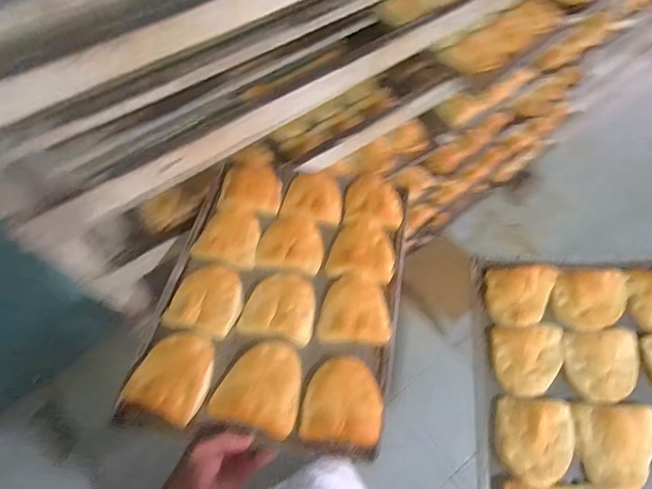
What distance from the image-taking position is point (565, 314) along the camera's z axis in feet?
1.771

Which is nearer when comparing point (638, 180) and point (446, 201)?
point (446, 201)

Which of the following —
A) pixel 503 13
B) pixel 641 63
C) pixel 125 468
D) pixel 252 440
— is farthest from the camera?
pixel 641 63

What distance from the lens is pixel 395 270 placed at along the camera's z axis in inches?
23.65

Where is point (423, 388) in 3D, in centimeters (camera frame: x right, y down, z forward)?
(34.9, 51.3, 135.5)

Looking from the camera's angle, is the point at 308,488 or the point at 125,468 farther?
the point at 125,468

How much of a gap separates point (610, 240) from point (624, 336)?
1.311 meters

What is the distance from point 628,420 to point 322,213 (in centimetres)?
50.6

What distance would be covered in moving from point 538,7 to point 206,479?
1.141m

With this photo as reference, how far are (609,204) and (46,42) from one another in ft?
6.221

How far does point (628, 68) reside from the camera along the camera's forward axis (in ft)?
5.432

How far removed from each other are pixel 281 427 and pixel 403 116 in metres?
0.647

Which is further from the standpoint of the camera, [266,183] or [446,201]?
[446,201]

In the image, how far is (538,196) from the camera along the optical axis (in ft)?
5.842

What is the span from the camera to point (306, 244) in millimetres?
621

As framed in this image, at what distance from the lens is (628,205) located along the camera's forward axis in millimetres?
1573

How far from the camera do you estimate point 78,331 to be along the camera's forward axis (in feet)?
5.124

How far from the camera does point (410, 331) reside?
145.3cm

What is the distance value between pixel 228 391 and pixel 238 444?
0.062 m

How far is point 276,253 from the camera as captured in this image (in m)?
0.614

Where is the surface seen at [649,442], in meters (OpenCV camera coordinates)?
(0.390, 0.239, 0.424)

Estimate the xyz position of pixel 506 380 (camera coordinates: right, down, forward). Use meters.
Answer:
(0.247, 0.186, 0.510)

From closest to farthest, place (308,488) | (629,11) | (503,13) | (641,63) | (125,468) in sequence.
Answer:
(308,488)
(503,13)
(629,11)
(125,468)
(641,63)
